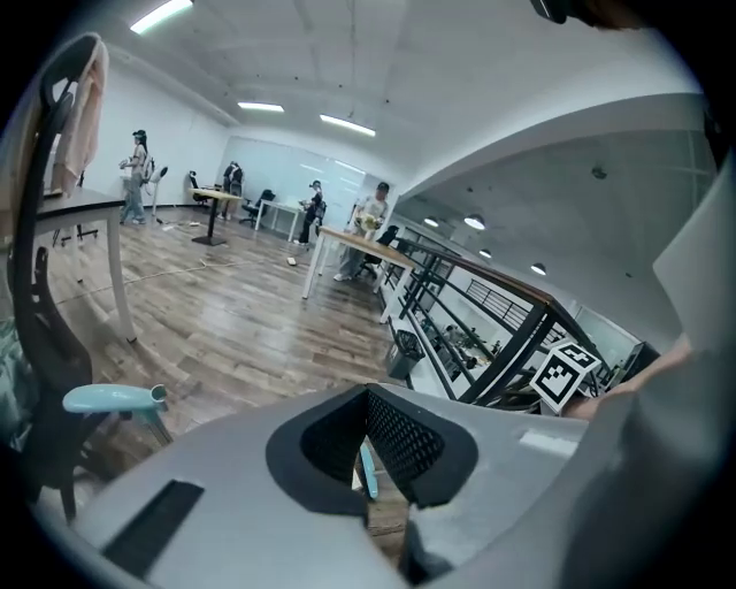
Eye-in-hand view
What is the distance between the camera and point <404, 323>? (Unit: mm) About 1969 millimeters from the camera.
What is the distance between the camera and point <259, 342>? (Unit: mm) About 1041 millimeters from the camera.
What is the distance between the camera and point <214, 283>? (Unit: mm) About 1327 millimeters from the camera.
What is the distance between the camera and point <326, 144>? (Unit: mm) About 3717 millimeters from the camera.
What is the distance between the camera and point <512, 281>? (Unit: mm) About 788 millimeters from the camera.
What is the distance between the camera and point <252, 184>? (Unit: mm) About 3940 millimeters from the camera.
